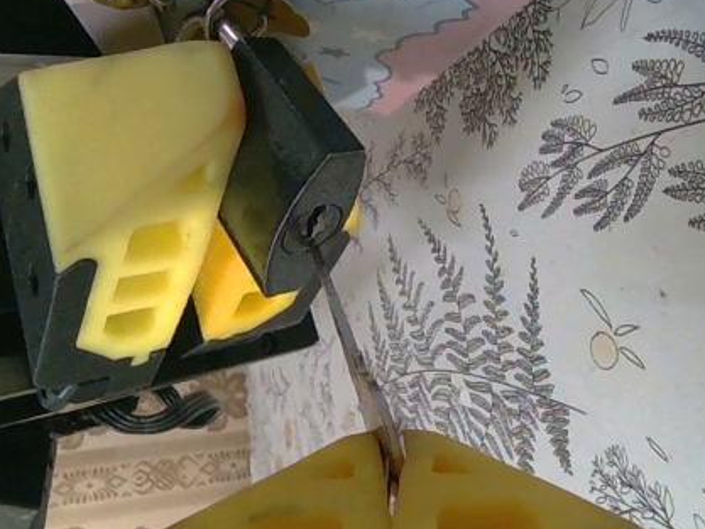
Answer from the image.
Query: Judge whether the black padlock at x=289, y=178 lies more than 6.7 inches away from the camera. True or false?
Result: false
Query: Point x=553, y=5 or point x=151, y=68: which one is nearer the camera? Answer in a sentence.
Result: Of point x=553, y=5 and point x=151, y=68, the lower depth value goes to point x=151, y=68.
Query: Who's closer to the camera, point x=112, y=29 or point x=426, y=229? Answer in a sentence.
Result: In the depth comparison of point x=112, y=29 and point x=426, y=229, the closer one is point x=112, y=29.
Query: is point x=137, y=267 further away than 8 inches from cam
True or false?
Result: false
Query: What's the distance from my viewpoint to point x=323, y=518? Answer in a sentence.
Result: The z-distance from the camera to point x=323, y=518 is 2.9 inches.
